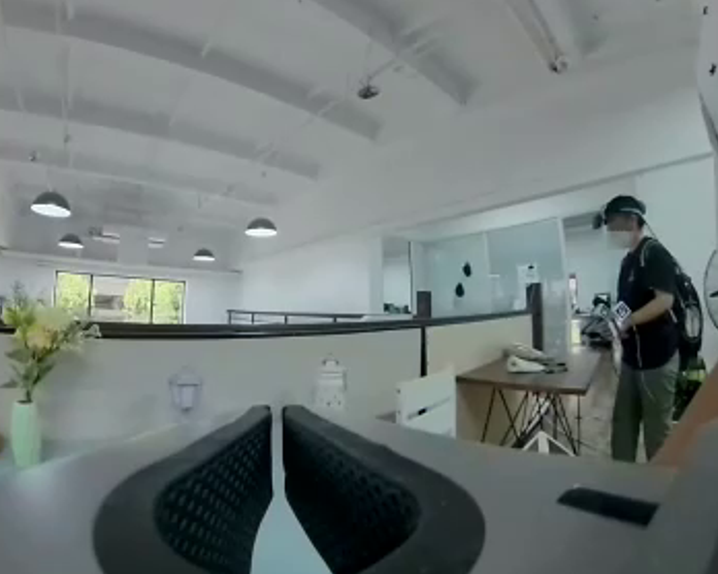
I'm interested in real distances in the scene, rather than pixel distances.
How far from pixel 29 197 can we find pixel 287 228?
5109mm

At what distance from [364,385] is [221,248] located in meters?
5.394

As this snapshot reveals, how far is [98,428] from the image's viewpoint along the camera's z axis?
0.494m

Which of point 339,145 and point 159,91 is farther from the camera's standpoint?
point 339,145

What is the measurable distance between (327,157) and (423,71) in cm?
244.6

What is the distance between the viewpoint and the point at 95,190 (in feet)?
13.884

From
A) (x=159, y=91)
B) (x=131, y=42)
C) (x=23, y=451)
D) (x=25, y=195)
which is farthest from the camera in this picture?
(x=25, y=195)

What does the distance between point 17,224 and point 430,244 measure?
782.6cm

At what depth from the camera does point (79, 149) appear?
3226mm

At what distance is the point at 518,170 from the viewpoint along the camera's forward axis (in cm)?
332.2

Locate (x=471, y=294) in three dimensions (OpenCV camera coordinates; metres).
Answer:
(1.915, 0.137, 5.433)

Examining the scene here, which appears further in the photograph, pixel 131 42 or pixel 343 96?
pixel 343 96

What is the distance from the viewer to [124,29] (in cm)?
186.7

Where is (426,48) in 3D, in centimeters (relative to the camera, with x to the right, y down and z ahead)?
(80.6, -234.5, 270.4)

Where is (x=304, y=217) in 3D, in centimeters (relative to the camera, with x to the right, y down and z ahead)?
(-99.7, -130.3, 570.6)

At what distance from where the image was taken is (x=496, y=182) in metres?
3.504

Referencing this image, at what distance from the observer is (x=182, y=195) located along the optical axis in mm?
5139

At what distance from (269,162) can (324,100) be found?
149.3cm

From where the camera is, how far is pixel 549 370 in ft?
5.183

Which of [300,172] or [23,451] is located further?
[300,172]

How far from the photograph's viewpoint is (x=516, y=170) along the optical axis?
334.0 cm

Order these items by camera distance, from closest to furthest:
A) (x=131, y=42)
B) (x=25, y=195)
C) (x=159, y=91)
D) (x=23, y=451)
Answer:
(x=23, y=451) < (x=131, y=42) < (x=159, y=91) < (x=25, y=195)

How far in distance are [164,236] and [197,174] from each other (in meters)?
1.394
